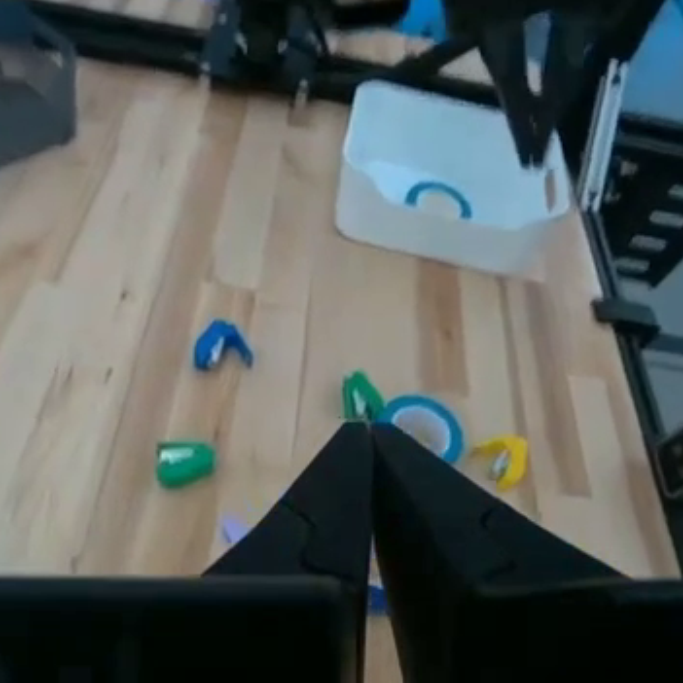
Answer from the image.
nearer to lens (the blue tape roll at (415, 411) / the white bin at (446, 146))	The blue tape roll
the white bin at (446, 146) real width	209 mm
